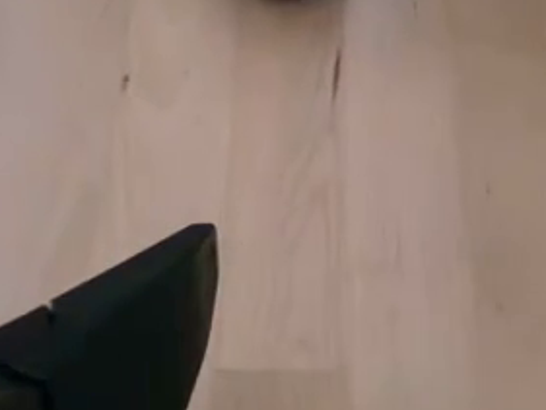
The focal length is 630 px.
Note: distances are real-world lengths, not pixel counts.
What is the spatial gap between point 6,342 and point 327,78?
213 millimetres

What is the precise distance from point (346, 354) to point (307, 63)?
12.2 cm

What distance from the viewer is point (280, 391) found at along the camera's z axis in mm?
222

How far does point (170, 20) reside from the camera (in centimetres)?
27.8

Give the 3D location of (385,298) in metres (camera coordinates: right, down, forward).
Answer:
(0.042, 0.034, 0.232)

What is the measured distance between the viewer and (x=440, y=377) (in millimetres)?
222

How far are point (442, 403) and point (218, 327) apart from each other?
82 mm

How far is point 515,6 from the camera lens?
28.0cm

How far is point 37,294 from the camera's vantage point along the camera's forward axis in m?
0.237

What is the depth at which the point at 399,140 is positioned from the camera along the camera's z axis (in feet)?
0.839

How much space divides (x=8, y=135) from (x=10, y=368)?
0.212 metres

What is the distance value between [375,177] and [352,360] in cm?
7.1

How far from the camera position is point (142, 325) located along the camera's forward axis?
0.273ft

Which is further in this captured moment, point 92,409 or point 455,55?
point 455,55

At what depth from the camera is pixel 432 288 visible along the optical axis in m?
0.233

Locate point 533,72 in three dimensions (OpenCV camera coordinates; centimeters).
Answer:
(11.6, -5.9, 26.7)

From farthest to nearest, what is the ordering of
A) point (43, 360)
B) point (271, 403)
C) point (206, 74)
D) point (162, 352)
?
point (206, 74) → point (271, 403) → point (162, 352) → point (43, 360)

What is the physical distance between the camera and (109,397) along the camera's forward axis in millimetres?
77

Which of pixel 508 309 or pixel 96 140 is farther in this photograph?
pixel 96 140

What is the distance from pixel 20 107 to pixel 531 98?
0.694 ft

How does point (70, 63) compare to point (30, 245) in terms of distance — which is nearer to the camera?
point (30, 245)

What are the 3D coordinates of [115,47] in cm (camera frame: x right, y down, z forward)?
(-6.5, -6.7, 27.4)

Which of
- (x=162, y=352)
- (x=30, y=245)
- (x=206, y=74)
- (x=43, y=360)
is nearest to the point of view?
(x=43, y=360)
